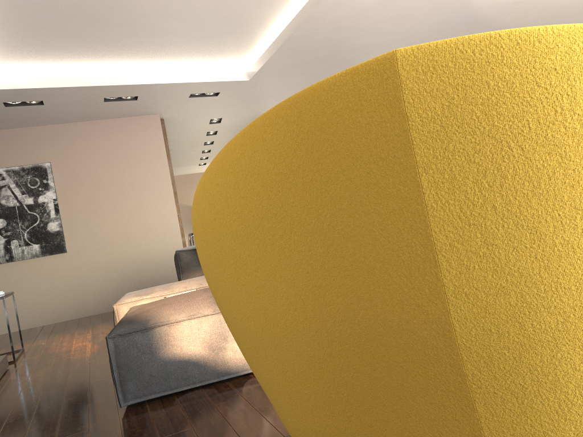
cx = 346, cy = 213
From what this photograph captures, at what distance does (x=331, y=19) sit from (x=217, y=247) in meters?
3.92

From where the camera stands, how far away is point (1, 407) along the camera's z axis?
2.89 m

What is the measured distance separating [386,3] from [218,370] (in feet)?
11.0

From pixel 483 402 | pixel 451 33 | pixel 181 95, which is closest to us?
pixel 483 402

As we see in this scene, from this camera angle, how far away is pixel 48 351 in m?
4.43

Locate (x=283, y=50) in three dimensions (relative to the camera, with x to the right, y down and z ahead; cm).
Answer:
(-64, -167, 513)

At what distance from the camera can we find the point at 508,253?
74 centimetres

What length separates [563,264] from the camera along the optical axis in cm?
73

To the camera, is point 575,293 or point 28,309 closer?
point 575,293

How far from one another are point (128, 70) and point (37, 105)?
43.4 inches

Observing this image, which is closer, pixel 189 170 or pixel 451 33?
pixel 451 33

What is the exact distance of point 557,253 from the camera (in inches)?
28.7

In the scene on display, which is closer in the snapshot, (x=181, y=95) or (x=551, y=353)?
(x=551, y=353)

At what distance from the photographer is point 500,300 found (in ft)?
2.51

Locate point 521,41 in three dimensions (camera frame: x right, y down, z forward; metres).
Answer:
(0.24, -0.24, 0.69)

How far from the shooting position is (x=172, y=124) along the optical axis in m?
7.60

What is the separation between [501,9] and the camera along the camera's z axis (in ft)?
16.6

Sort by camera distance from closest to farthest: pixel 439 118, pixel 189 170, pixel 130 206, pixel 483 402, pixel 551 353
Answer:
1. pixel 439 118
2. pixel 551 353
3. pixel 483 402
4. pixel 130 206
5. pixel 189 170

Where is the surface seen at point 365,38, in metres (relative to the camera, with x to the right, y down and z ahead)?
(0.20, -1.82, 5.23)

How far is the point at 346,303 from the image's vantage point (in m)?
0.87

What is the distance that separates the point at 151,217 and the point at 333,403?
630cm

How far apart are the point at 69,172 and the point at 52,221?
659 millimetres

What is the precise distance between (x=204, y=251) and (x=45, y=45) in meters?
4.39
